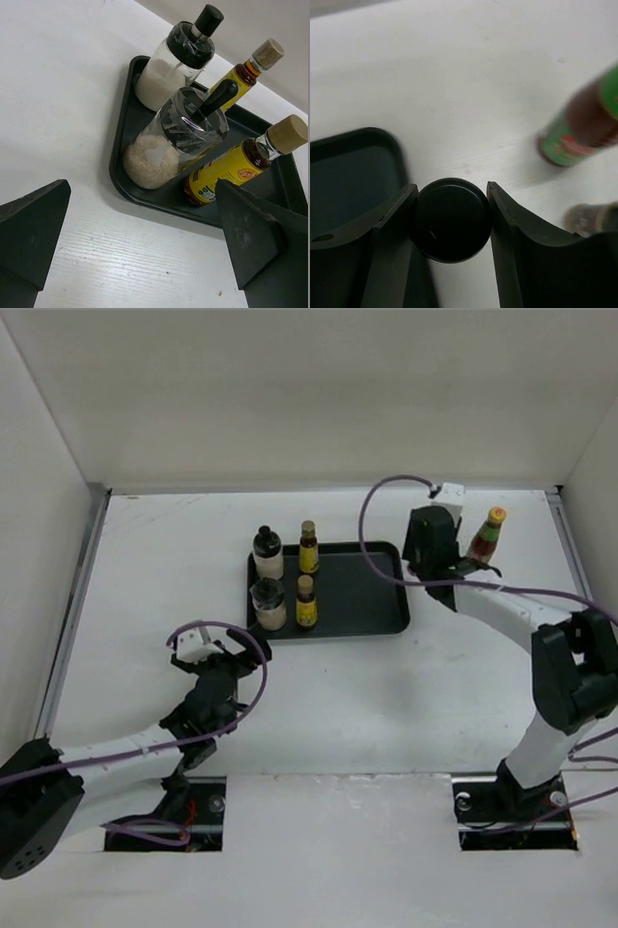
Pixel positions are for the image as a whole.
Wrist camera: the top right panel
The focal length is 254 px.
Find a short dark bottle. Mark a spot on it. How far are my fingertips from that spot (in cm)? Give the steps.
Where the fingertips would meet: pixel (452, 188), depth ≈ 14.9 cm
Short dark bottle: pixel (450, 225), depth ≈ 12.5 cm
Forward = object depth − fingertip depth = 12.5 − 14.9 = -2.4 cm
Right of the fingertips ≈ 0.0 cm
Down from the fingertips ≈ 1.5 cm
Total distance = √(forward² + right² + down²) = √((-2.4)² + 0.0² + 1.5²) = 2.8 cm
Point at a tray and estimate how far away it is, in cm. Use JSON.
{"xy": [325, 183], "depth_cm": 27.9}
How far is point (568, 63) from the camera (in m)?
0.31
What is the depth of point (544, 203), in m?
0.27
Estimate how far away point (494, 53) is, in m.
0.32
